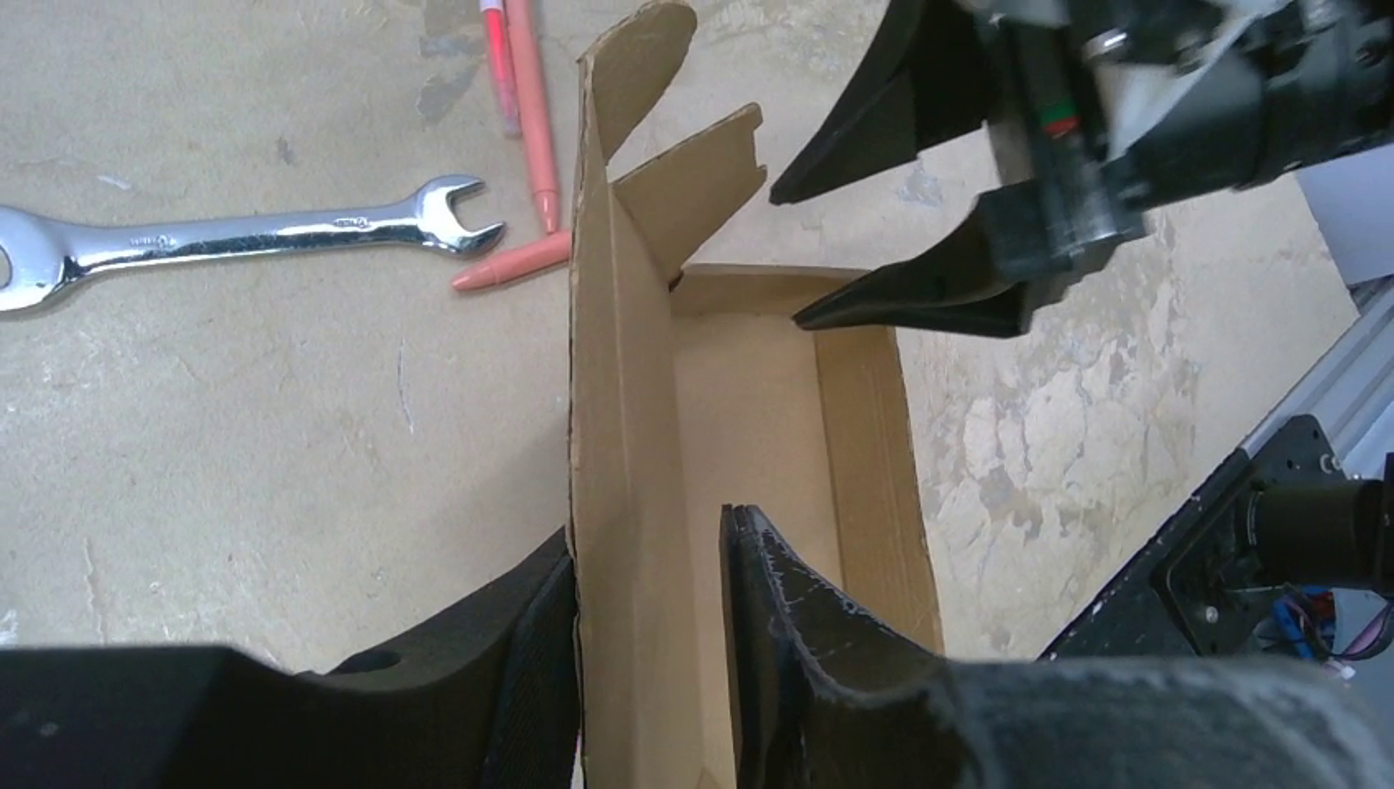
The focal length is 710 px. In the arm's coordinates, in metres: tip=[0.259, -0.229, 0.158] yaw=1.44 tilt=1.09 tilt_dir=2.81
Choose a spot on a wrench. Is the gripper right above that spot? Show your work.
Wrench: pixel (55, 250)
Going straight down, the gripper lands at: (548, 531)
Offset right in the image ≈ -0.166 m
Offset up in the image ≈ 0.086 m
Image right, in the arm's axes = (cos(yaw), sin(yaw)) = (cos(1.44), sin(1.44)) = (0.130, 0.991)
Image up, in the arm's axes = (-sin(yaw), cos(yaw)) = (-0.991, 0.130)
Move = offset right × image right + offset up × image up = -0.166 × (0.130, 0.991) + 0.086 × (-0.991, 0.130) = (-0.107, -0.153) m
Target = tip + move = (0.259, -0.229) + (-0.107, -0.153) = (0.152, -0.382) m
Length of the move = √((-0.107)² + (-0.153)²) = 0.187 m
Lined up (within 0.02 m)? 0.187 ≥ 0.02, so no
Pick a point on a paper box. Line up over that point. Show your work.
Paper box: pixel (738, 410)
Going straight down, the gripper lands at: (548, 531)
Offset right in the image ≈ 0.080 m
Offset up in the image ≈ 0.054 m
Image right, in the arm's axes = (cos(yaw), sin(yaw)) = (cos(1.44), sin(1.44)) = (0.130, 0.991)
Image up, in the arm's axes = (-sin(yaw), cos(yaw)) = (-0.991, 0.130)
Move = offset right × image right + offset up × image up = 0.080 × (0.130, 0.991) + 0.054 × (-0.991, 0.130) = (-0.043, 0.086) m
Target = tip + move = (0.259, -0.229) + (-0.043, 0.086) = (0.216, -0.143) m
Length of the move = √((-0.043)² + 0.086²) = 0.096 m
Lined up already (within 0.02 m)? 0.096 ≥ 0.02, so no
